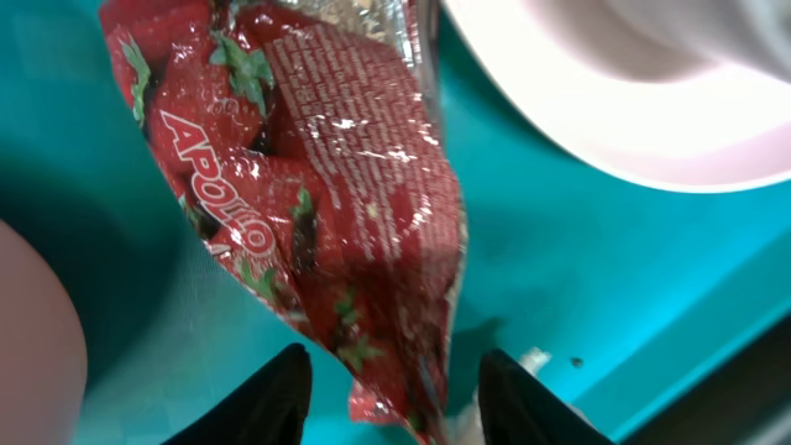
Q: As a diptych made by cutting this image in two, which panel shows the red Apollo wrapper, right or left?
A: left
Q: Suppose someone pokes the red Apollo wrapper so it slides left in the picture; does it go toward the centre or away from the centre of the frame?
A: away from the centre
